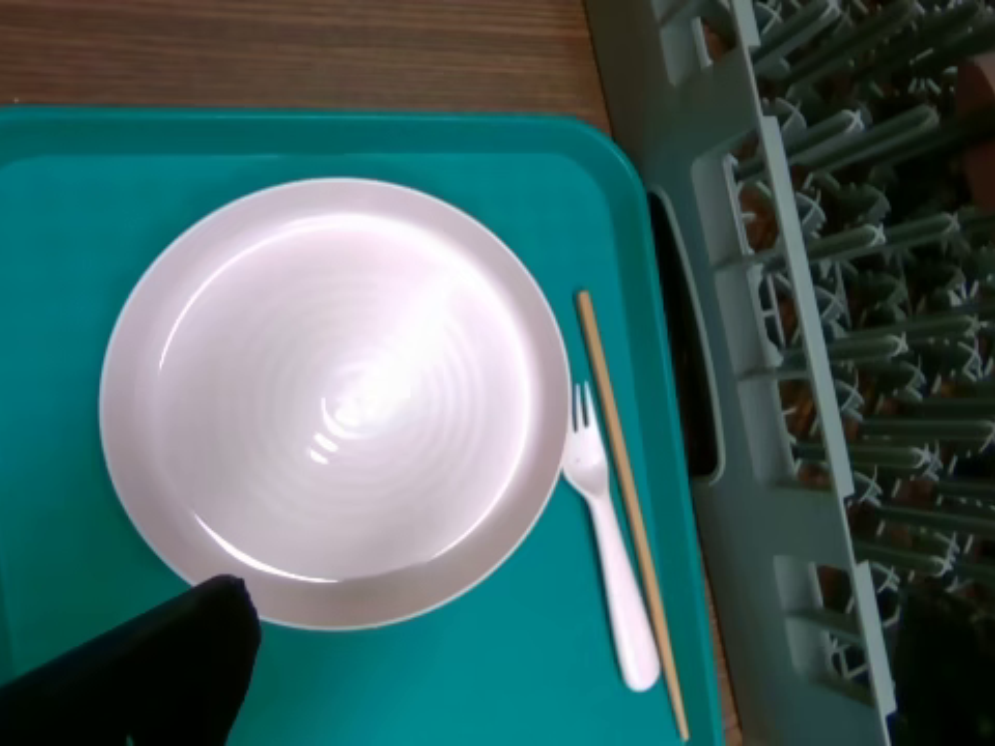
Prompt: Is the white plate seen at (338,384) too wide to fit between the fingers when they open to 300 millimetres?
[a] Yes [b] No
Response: [b]

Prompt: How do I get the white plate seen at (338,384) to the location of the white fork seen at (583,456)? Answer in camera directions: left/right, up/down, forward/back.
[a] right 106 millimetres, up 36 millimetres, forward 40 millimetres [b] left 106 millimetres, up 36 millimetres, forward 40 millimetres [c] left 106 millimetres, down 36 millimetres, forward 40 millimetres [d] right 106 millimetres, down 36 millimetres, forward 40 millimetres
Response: [d]

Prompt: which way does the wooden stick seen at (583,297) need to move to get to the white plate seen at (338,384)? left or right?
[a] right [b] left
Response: [b]

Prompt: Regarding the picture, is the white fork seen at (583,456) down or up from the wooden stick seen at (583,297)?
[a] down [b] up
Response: [a]

